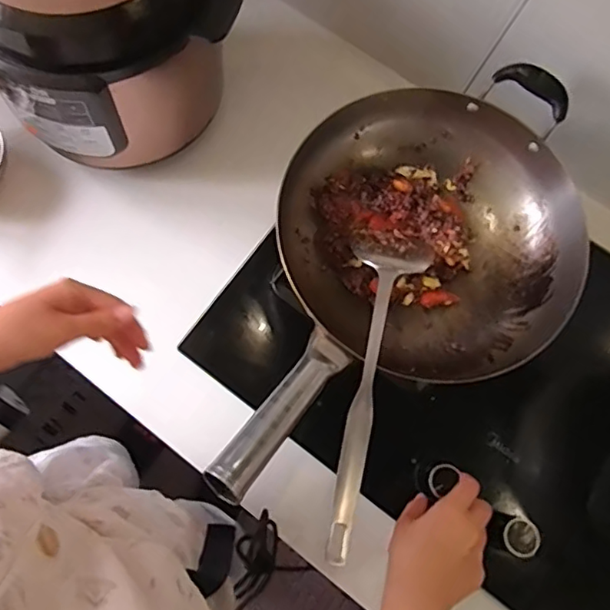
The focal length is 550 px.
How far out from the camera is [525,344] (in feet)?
1.98

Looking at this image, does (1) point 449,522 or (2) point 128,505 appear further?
(1) point 449,522

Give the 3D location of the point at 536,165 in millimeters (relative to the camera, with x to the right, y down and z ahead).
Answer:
(255, -158, 631)

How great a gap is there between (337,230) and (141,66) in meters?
0.28

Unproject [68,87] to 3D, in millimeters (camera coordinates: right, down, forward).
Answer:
(-231, -214, 505)

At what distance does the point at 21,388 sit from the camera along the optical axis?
1.38m

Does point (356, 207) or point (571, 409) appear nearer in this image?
point (356, 207)

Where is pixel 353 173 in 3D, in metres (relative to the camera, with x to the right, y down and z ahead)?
(0.056, -0.158, 0.649)

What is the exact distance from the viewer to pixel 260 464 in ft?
1.52

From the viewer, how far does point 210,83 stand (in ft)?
2.14

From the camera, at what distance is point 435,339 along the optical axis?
0.63 metres

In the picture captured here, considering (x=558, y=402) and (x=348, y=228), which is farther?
(x=558, y=402)

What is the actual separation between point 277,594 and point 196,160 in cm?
108.3

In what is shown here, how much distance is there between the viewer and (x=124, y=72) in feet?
1.63

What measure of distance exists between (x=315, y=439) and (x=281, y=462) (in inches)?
1.88

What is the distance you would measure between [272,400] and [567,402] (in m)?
0.52

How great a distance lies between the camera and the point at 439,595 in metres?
0.53

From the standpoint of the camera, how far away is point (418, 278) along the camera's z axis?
0.64 m

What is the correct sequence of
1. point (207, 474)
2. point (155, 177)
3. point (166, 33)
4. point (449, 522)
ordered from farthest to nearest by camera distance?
point (155, 177), point (449, 522), point (166, 33), point (207, 474)

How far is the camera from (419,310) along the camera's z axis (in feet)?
2.13

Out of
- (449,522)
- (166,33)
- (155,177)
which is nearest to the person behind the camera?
(166,33)

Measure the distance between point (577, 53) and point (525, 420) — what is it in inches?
20.02

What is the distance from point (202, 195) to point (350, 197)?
0.870ft
